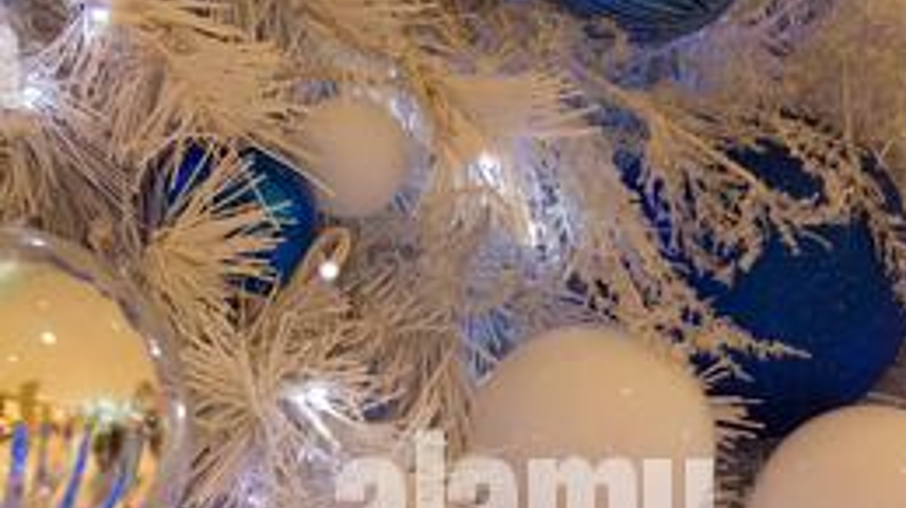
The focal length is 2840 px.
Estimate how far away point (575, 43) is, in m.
1.09
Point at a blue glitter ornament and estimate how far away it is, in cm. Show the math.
Location: (799, 296)
Endpoints: (732, 152), (855, 401)
Apparent span = √((855 - 732)² + (401 - 152)²) = 278 px
Physical span ≈ 10.7 cm
Depth = focal length × physical span / apparent span = 2840 × 10.7 / 278 = 109.3 cm
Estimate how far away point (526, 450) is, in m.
1.04
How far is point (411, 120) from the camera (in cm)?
103.7
